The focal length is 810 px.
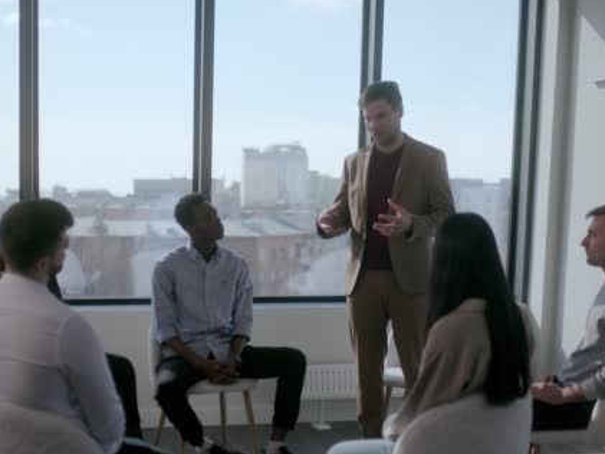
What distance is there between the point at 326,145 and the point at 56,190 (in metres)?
1.53

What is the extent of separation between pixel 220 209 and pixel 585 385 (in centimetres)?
244

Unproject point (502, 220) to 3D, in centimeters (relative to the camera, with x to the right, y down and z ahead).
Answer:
(123, -4, 496)

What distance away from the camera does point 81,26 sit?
14.2 ft

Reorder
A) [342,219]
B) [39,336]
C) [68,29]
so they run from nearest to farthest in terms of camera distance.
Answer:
[39,336]
[342,219]
[68,29]

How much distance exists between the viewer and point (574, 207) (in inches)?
177

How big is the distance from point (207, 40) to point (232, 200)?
2.93 feet

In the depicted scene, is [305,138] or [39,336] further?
[305,138]

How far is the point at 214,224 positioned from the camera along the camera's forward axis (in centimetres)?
383

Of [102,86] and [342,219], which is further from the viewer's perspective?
[102,86]

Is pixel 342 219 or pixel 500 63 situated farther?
pixel 500 63

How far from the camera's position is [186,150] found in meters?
4.50

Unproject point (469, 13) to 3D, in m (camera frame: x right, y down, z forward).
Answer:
(0.99, -1.27, 4.77)

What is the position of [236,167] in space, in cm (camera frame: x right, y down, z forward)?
(-38, -34, 458)

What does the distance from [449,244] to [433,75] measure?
2.93 meters

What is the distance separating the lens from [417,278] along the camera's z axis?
3.40 meters

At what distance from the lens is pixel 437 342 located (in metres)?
1.91

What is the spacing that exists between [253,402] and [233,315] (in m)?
0.76

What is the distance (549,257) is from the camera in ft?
15.3

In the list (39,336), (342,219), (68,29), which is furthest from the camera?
(68,29)

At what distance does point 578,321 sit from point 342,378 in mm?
1331

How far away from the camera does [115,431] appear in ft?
6.51

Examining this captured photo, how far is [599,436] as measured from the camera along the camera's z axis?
9.03 ft
